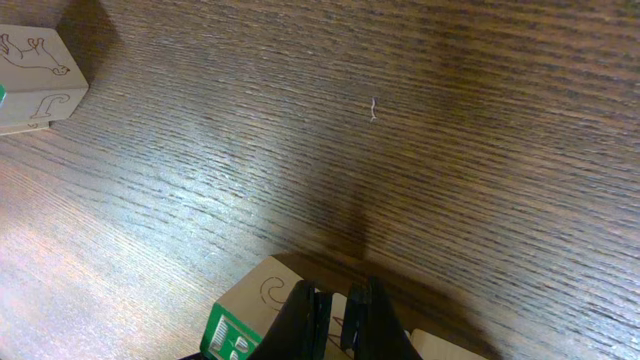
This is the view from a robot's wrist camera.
Depth ordering question: the surface at (118, 313) in front of the surface at (220, 275) relative to the camera?
Answer:
No.
Of the two, the surface at (157, 55) and the surface at (385, 176), which one is farther back?
Answer:
surface at (157, 55)
Which of the surface at (541, 175) and the animal drawing at (36, 58) is the camera farther from?
Answer:
animal drawing at (36, 58)
Length of the straight line joining the animal drawing at (36, 58) and the surface at (157, 55)? (in cm)
Answer:
5.7
